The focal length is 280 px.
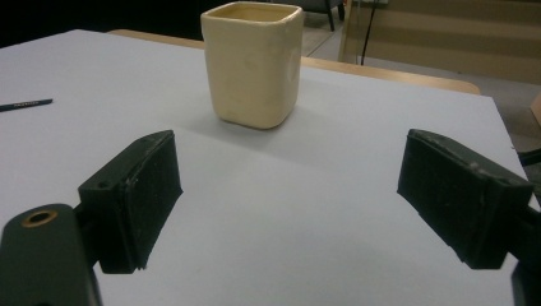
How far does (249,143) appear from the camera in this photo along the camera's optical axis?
28.5 centimetres

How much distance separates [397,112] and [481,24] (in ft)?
4.30

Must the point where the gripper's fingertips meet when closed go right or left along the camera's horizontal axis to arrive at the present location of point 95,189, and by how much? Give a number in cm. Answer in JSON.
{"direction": "left", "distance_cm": 4.9}

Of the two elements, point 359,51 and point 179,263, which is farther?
point 359,51

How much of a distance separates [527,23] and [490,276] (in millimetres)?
1514

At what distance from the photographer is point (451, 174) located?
78mm

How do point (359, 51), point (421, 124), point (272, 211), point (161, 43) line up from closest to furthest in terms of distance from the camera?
point (272, 211)
point (421, 124)
point (161, 43)
point (359, 51)

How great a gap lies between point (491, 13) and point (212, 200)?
60.95 inches

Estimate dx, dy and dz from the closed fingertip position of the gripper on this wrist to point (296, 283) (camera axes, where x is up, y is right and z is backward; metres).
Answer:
(-0.074, 0.007, -0.057)

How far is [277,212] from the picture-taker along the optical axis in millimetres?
214

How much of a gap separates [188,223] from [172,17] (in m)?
1.50

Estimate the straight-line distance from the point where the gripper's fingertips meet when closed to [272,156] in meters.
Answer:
0.16

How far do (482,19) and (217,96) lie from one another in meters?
1.47

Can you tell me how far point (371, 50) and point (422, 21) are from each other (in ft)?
0.86

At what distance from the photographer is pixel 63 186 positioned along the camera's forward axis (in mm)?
236

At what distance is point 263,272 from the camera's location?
0.576 ft

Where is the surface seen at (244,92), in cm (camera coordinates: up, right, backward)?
(6.0, -2.5, -27.5)

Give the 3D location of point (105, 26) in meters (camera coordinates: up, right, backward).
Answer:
(0.621, -0.808, -1.348)

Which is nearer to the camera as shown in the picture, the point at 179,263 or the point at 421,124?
the point at 179,263

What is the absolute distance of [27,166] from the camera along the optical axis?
0.842 feet

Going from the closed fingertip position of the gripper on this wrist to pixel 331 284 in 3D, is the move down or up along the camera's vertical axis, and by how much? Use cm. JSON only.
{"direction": "down", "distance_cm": 7.4}

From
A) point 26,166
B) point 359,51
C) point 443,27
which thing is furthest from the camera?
point 359,51

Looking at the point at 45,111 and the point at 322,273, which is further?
the point at 45,111

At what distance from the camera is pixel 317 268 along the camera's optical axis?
0.581 ft

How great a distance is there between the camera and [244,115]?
29.4 centimetres

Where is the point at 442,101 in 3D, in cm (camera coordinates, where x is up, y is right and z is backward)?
(6.7, 22.3, -35.8)

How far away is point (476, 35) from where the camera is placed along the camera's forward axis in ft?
4.14
